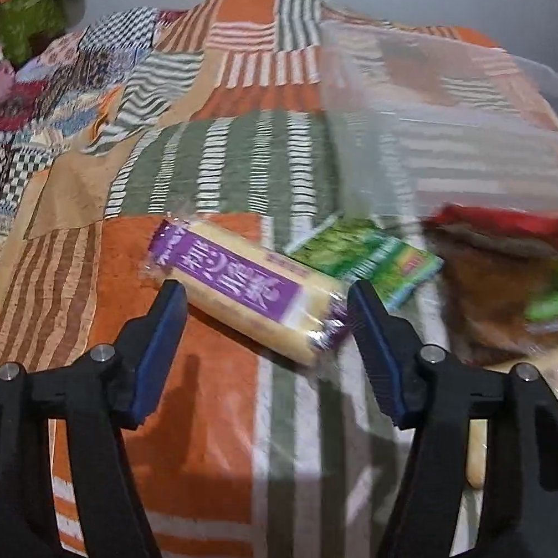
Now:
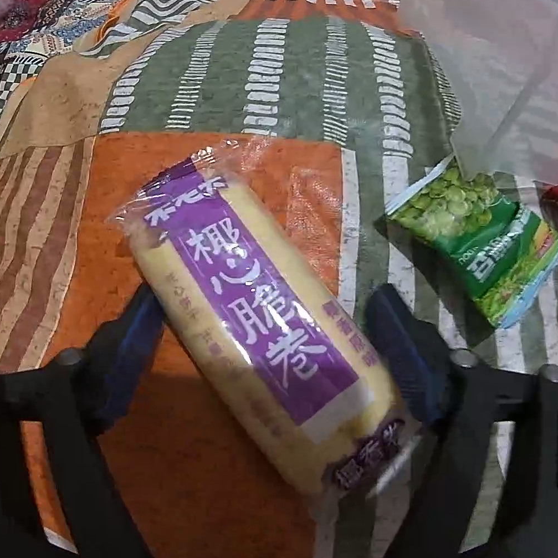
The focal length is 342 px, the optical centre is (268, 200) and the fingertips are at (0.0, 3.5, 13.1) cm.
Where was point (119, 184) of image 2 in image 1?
[121, 250]
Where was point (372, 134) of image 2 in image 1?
[285, 202]
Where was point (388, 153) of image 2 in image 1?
[295, 214]
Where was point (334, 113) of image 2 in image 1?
[257, 192]
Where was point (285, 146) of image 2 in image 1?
[223, 218]
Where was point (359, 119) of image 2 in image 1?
[276, 193]
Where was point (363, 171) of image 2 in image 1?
[277, 229]
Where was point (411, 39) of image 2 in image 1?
[325, 119]
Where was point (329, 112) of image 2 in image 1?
[253, 191]
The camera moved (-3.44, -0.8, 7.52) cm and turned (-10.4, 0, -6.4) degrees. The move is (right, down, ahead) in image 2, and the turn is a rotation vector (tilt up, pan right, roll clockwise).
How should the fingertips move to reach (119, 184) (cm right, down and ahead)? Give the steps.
Match in image 1: (121, 250)
Lens distortion: too large to triangulate
Estimated depth ≈ 13.8 cm
Right of the camera ≈ -6.5 cm
Down from the camera ≈ -0.7 cm
From the fingertips = (right, down, depth) − fingertips = (-6.5, -0.7, 13.8) − (0.0, 3.5, 13.1) = (-6.5, -4.2, 0.7) cm
Between the fingers? no
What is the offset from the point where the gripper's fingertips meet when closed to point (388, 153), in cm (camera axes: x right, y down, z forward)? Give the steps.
Match in image 1: (295, 214)
Lens distortion: too large to triangulate
Estimated depth ≈ 14.4 cm
Right of the camera ≈ 5.3 cm
Down from the camera ≈ -2.1 cm
From the fingertips = (right, down, depth) − fingertips = (5.3, -2.1, 14.4) − (0.0, 3.5, 13.1) = (5.3, -5.6, 1.3) cm
Between the fingers? no
